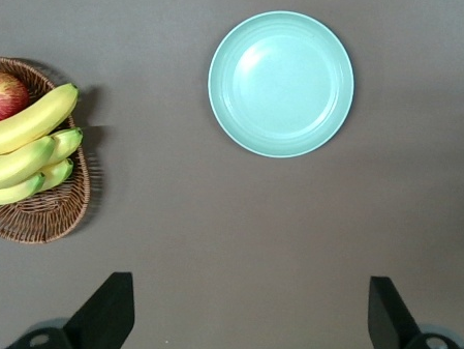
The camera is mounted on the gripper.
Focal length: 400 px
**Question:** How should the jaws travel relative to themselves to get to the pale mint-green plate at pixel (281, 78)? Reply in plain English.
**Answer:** 1.6 centimetres to the right, 12.4 centimetres up and 41.3 centimetres forward in the hand's frame.

